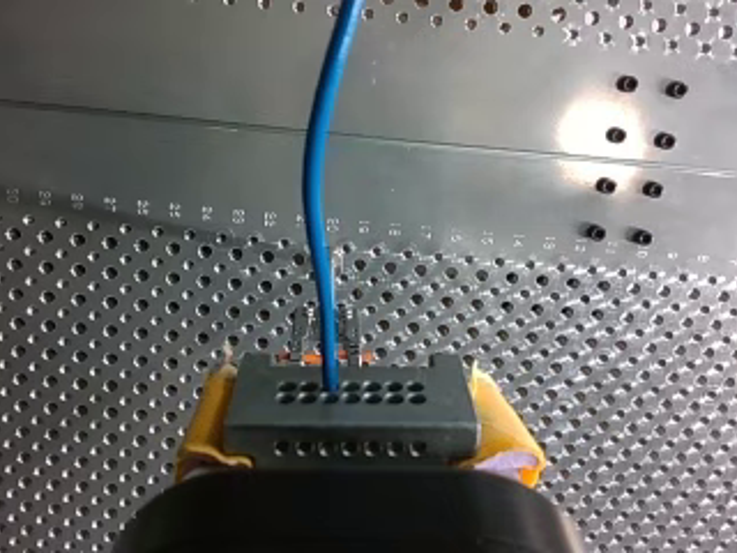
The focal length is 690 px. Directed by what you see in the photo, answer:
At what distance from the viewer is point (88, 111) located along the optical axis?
415 millimetres

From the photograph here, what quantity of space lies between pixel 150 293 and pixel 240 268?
0.06m

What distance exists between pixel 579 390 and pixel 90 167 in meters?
0.35

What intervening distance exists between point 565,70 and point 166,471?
1.227 feet

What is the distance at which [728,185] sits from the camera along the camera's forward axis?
17.57 inches

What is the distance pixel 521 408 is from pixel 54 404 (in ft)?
1.05

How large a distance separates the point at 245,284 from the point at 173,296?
47 millimetres

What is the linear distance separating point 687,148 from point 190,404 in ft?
1.19

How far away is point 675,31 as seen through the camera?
0.42m

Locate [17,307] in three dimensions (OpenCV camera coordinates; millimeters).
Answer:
(-229, 20, 444)

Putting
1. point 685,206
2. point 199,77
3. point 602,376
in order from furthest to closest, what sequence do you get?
point 602,376
point 685,206
point 199,77

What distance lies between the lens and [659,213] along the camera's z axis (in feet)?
1.47

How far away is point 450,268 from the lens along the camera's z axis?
457 mm

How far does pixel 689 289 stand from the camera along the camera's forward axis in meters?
0.47

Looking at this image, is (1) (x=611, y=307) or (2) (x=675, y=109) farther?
(1) (x=611, y=307)

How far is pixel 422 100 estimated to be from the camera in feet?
1.39

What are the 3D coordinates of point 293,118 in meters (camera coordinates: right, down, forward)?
(-0.045, -0.095, 0.421)

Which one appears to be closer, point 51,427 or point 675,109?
point 675,109

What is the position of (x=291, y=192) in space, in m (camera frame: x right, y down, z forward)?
(-0.048, -0.053, 0.433)

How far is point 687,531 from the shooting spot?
0.52m

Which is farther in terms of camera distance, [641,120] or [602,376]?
[602,376]

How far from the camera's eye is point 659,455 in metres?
0.50

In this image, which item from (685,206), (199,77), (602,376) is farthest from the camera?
(602,376)
